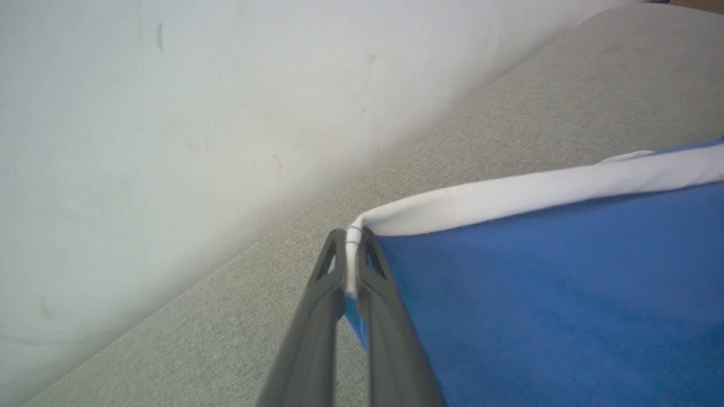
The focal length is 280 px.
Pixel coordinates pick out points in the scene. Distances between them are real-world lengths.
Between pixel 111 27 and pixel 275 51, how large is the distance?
9.7 cm

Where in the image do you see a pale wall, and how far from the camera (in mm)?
(169, 112), 194 mm

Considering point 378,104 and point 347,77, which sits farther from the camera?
point 378,104

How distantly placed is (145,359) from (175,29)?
0.209 meters

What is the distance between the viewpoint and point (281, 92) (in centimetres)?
23.1

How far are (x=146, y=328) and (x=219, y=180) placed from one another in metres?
0.125

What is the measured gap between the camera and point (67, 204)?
0.193 meters

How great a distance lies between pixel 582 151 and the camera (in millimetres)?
223

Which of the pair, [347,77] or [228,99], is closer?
[228,99]

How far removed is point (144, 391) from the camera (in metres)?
0.160

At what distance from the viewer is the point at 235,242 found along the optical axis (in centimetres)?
30.6

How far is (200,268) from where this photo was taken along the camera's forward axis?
11.57 inches

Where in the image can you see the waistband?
(508, 198)

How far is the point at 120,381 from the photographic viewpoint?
0.167 metres

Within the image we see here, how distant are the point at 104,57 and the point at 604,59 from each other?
18.35 inches

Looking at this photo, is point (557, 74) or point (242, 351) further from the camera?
point (557, 74)

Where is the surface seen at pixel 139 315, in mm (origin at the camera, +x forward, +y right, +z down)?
(276, -222, 121)

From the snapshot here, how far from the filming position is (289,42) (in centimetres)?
20.8

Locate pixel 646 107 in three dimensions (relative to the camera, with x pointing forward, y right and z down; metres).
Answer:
(0.248, 0.266, -0.082)
